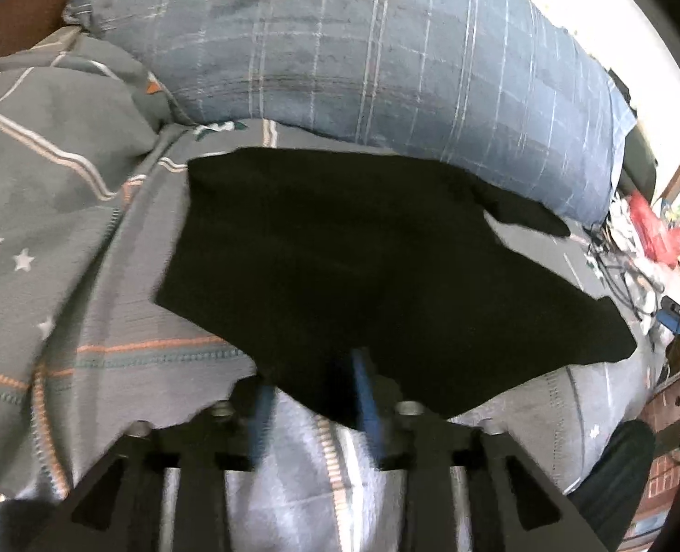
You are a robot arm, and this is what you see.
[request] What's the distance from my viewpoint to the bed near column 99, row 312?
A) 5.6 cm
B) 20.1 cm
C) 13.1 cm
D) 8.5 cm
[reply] C
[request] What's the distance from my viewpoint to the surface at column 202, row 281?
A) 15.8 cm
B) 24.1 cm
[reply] A
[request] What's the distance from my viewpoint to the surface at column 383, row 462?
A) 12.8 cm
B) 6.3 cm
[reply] B
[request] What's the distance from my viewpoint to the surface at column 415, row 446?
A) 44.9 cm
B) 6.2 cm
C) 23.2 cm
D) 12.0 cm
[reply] B
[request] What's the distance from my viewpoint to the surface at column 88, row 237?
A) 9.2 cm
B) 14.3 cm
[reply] B
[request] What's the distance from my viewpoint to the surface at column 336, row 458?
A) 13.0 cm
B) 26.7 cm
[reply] A
